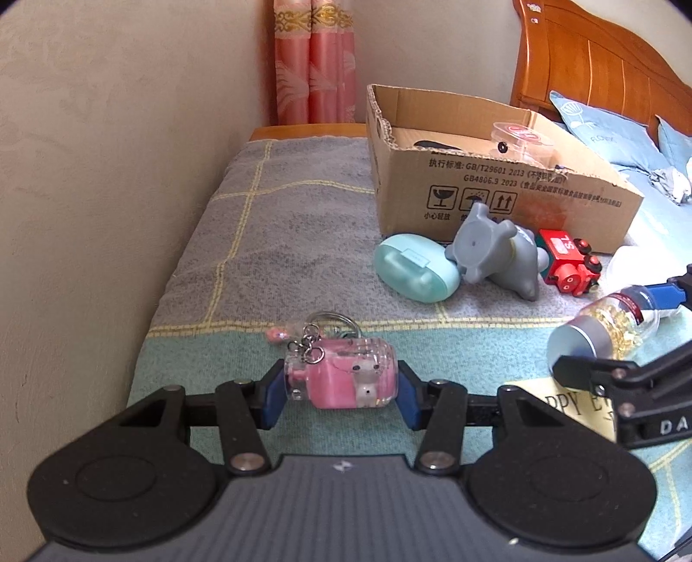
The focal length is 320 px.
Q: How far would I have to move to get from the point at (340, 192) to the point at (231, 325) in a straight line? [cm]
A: about 15.8 cm
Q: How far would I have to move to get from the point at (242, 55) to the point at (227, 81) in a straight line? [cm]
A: about 10.1 cm
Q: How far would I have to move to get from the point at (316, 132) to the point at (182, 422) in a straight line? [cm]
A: about 41.4 cm
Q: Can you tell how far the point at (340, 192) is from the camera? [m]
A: about 0.280 m
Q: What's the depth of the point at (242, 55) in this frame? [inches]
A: about 15.1 in
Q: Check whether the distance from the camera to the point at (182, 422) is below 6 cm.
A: no
